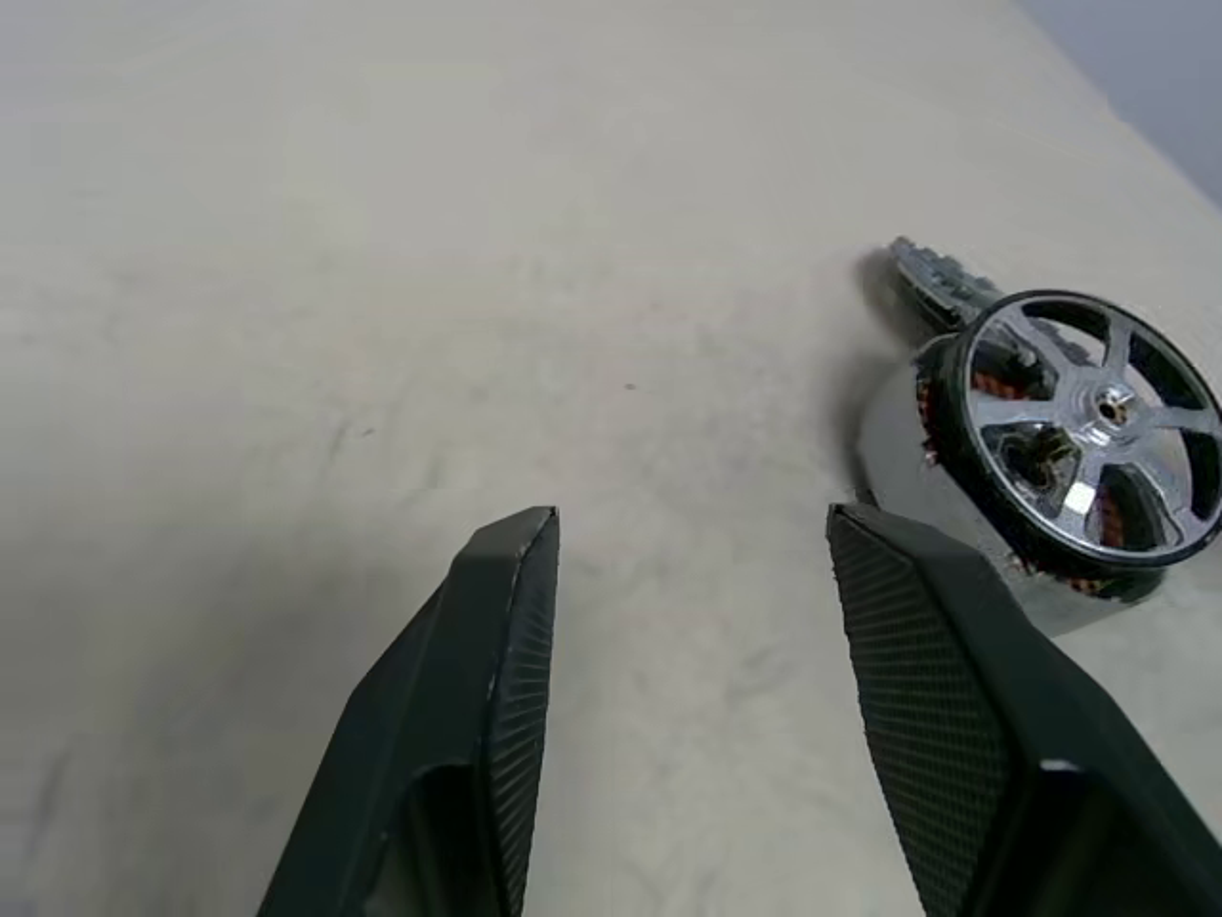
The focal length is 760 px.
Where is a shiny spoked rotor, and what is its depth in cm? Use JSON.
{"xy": [1093, 421], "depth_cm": 17.6}
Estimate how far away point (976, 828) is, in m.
0.06
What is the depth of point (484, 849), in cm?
6.4
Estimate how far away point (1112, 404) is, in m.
0.18
